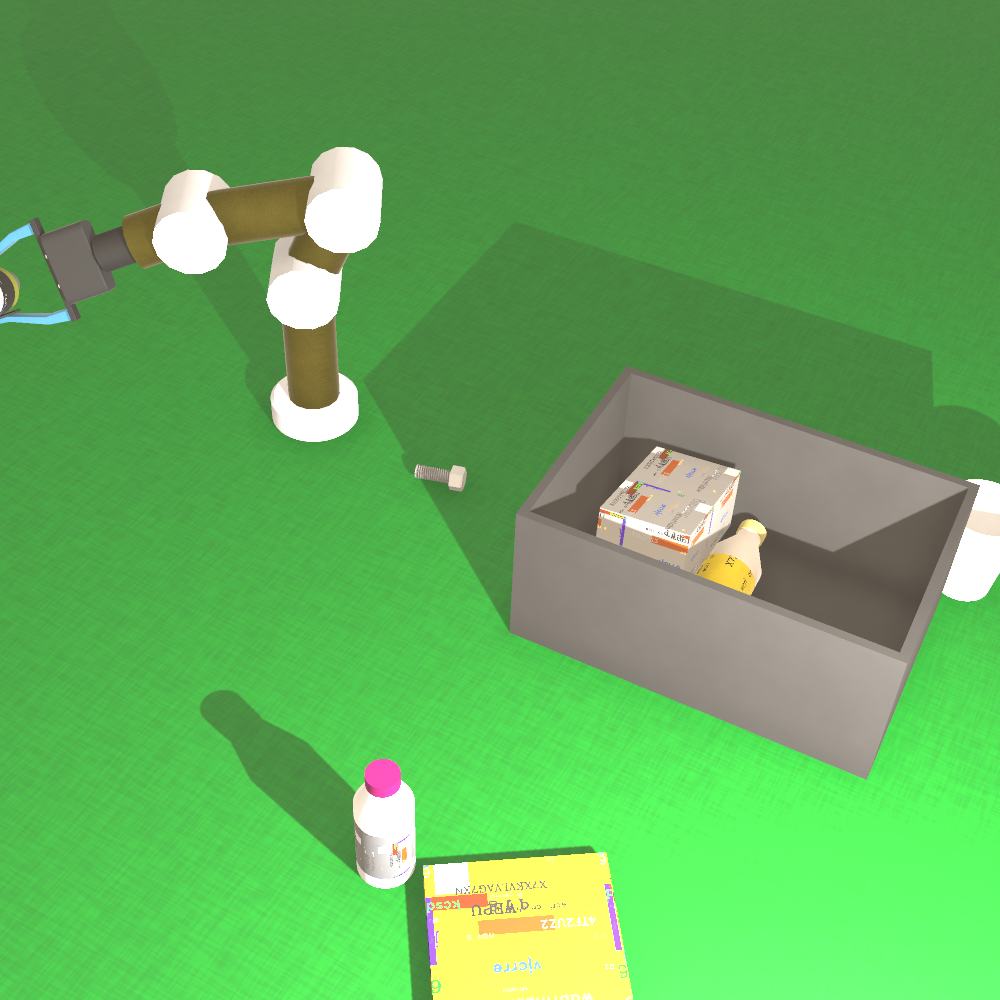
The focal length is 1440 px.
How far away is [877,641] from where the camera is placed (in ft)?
4.869

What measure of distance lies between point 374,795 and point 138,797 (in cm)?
26.7

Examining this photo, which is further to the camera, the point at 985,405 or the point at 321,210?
the point at 985,405

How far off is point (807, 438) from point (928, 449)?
1.025 feet

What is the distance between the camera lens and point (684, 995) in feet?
3.927

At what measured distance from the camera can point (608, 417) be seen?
1.504m

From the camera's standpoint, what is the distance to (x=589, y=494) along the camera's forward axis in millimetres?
1541

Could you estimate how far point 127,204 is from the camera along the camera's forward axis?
204.2cm

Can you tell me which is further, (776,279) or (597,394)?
(776,279)

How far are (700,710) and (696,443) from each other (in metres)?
0.297

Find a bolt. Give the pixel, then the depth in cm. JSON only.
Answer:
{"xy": [444, 476], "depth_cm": 162.6}

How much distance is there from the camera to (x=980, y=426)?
5.726ft

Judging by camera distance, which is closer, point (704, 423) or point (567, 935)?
point (567, 935)

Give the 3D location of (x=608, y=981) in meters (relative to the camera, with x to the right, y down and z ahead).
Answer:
(0.089, 0.395, 1.181)

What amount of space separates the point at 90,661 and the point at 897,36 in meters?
1.817

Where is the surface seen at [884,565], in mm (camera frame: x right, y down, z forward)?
(407, 69, 1523)

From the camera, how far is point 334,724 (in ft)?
4.556

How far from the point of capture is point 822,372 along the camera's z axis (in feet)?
5.946
